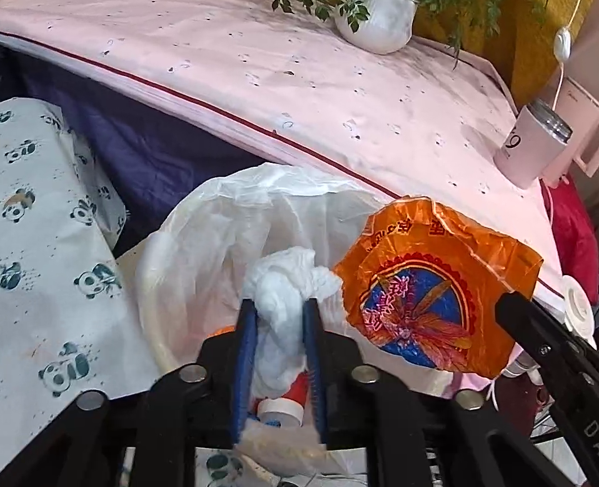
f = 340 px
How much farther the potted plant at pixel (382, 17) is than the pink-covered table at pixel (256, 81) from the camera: 15.7 centimeters.
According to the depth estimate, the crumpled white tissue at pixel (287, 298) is 12.3 centimeters from the camera.
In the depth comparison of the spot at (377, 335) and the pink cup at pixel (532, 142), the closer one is the spot at (377, 335).
